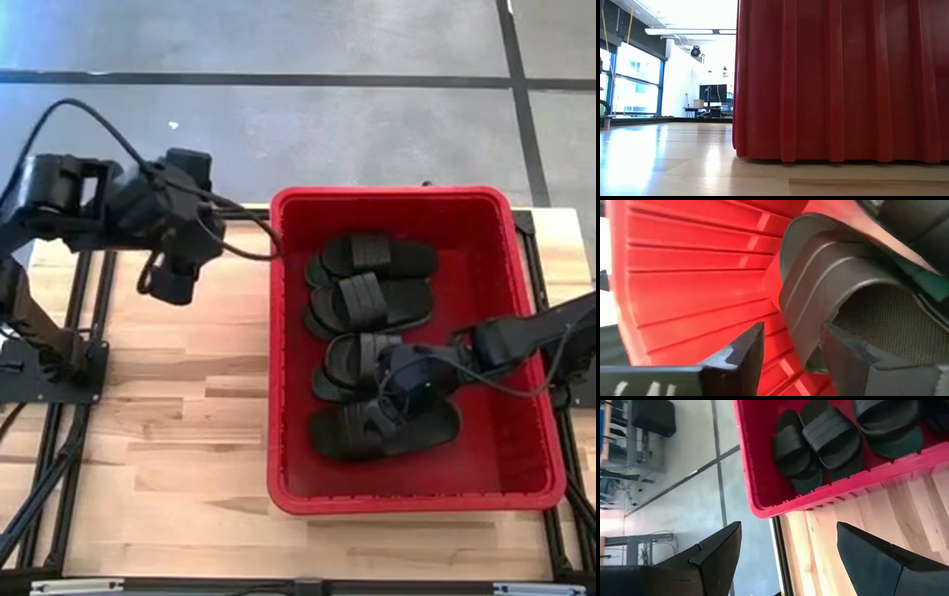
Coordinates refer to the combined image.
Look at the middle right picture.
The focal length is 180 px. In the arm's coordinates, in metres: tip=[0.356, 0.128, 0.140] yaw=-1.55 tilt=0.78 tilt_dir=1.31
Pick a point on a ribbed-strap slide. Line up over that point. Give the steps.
Ribbed-strap slide: at (834, 282)
Going straight down, the gripper lands at: (816, 320)
Error right in the image ≈ 0.013 m
Error up in the image ≈ 0.028 m
Image right, in the arm's axes = (cos(yaw), sin(yaw)) = (cos(-1.55), sin(-1.55)) = (0.021, -1.000)
Image up, in the arm's axes = (-sin(yaw), cos(yaw)) = (1.000, 0.021)
Move = error right × image right + error up × image up = 0.013 × (0.021, -1.000) + 0.028 × (1.000, 0.021) = (0.028, -0.012) m
Goal = tip + move = (0.356, 0.128) + (0.028, -0.012) = (0.384, 0.116) m
Distance to move = √(0.028² + (-0.012)²) = 0.030 m
Already lined up (within 0.02 m)? 0.030 ≥ 0.02, so no
